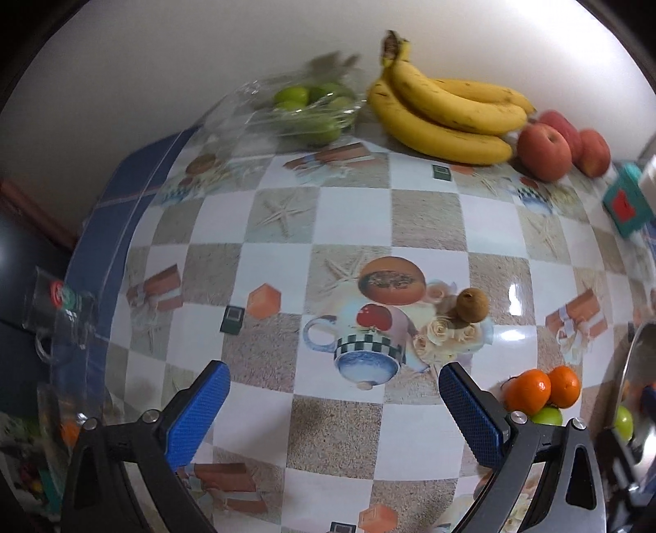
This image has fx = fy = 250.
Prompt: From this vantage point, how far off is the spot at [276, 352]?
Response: Roughly 188 mm from the viewpoint.

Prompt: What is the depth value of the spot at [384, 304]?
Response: Around 188 mm.

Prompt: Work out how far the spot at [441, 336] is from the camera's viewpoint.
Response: The spot at [441, 336] sits about 174 mm away.

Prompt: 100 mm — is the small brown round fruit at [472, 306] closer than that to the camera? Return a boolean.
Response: False

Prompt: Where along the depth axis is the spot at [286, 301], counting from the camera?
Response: About 200 mm from the camera.

